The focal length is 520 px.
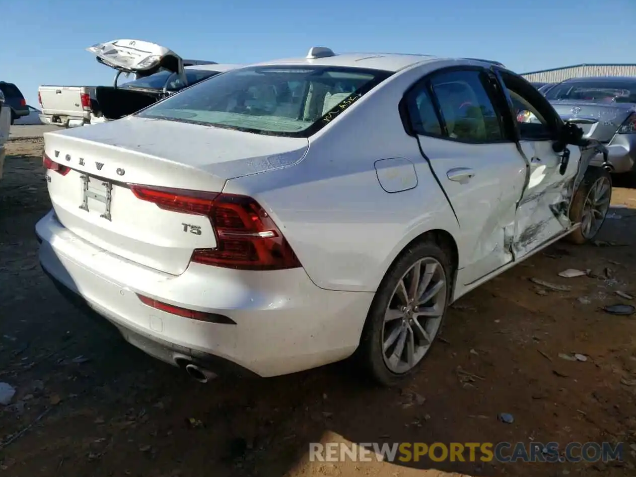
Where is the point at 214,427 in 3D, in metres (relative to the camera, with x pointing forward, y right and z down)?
(2.37, -0.47, 0.86)

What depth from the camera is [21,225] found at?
5177 mm

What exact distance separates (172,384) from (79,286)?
0.70 metres

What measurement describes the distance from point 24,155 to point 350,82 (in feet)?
29.3

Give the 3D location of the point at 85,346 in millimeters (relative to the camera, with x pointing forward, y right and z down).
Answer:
(2980, -1323, 617)

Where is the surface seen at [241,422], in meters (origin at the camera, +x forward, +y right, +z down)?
(2.41, -0.35, 0.85)

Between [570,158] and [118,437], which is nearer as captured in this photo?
[118,437]

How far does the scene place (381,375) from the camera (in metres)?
2.53

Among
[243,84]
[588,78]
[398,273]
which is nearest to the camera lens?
[398,273]

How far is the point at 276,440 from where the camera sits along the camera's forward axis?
2.30 metres

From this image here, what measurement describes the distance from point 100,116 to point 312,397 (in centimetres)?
750

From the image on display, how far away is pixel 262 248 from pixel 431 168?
107 centimetres

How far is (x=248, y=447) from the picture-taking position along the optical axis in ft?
7.42

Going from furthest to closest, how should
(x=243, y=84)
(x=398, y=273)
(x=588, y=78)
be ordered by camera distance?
(x=588, y=78) > (x=243, y=84) > (x=398, y=273)

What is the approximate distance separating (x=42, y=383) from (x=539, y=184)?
128 inches

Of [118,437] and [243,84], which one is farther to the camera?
[243,84]

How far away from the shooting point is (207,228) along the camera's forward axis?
74.1 inches

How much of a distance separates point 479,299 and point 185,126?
2394mm

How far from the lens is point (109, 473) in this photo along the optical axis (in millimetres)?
2093

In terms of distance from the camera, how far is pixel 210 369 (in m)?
1.99

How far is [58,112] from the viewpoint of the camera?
959cm

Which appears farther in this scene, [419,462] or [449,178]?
[449,178]

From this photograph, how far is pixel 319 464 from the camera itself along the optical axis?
2182mm
